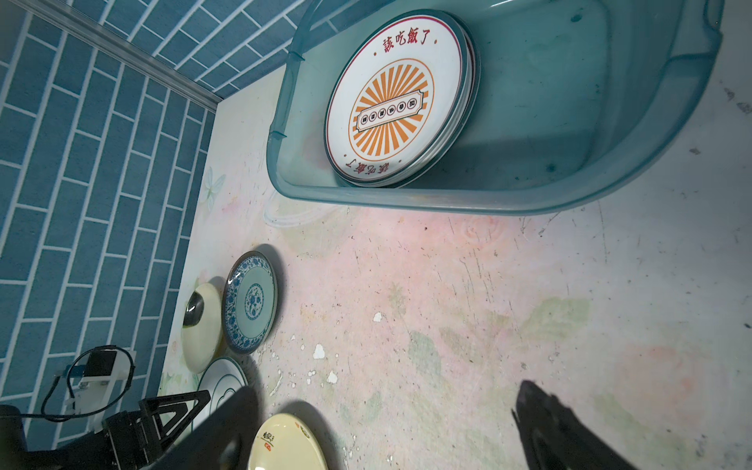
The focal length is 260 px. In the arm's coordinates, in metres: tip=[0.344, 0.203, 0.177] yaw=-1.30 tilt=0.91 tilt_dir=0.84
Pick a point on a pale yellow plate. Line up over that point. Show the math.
Pale yellow plate: at (286, 447)
Spot straight below the gripper: (490, 352)
Offset right in the image ≈ -0.262 m
Offset up in the image ≈ -0.124 m
Image right, in the arm's axes = (cos(yaw), sin(yaw)) = (cos(-1.30), sin(-1.30)) = (0.267, -0.964)
Image up, in the arm's axes = (-sin(yaw), cos(yaw)) = (0.964, 0.267)
Move = offset right * image right + offset up * image up = -0.262 * (0.267, -0.964) + (-0.124) * (0.964, 0.267) = (-0.189, 0.219) m
Goal = tip + move = (0.344, 0.203) + (-0.189, 0.219) = (0.155, 0.422) m
Distance to move = sqrt((-0.189)^2 + 0.219^2) = 0.289 m
Lined up already (within 0.02 m)? 0.289 >= 0.02, so no
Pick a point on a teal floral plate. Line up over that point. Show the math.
Teal floral plate: at (249, 299)
Spot straight below the gripper: (490, 352)
Offset right in the image ≈ -0.372 m
Offset up in the image ≈ 0.054 m
Image right, in the arm's axes = (cos(yaw), sin(yaw)) = (cos(-1.30), sin(-1.30)) = (0.267, -0.964)
Image up, in the arm's axes = (-sin(yaw), cos(yaw)) = (0.964, 0.267)
Move = offset right * image right + offset up * image up = -0.372 * (0.267, -0.964) + 0.054 * (0.964, 0.267) = (-0.047, 0.373) m
Goal = tip + move = (0.344, 0.203) + (-0.047, 0.373) = (0.297, 0.576) m
Distance to move = sqrt((-0.047)^2 + 0.373^2) = 0.376 m
Lined up already (within 0.02 m)? 0.376 >= 0.02, so no
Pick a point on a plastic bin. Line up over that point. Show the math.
Plastic bin: at (596, 71)
Spot straight below the gripper: (490, 352)
Offset right in the image ≈ 0.107 m
Offset up in the image ≈ 0.212 m
Image right, in the arm's axes = (cos(yaw), sin(yaw)) = (cos(-1.30), sin(-1.30)) = (0.267, -0.964)
Image up, in the arm's axes = (-sin(yaw), cos(yaw)) = (0.964, 0.267)
Move = offset right * image right + offset up * image up = 0.107 * (0.267, -0.964) + 0.212 * (0.964, 0.267) = (0.233, -0.047) m
Goal = tip + move = (0.344, 0.203) + (0.233, -0.047) = (0.577, 0.156) m
Distance to move = sqrt(0.233^2 + (-0.047)^2) = 0.238 m
Lined up already (within 0.02 m)? 0.238 >= 0.02, so no
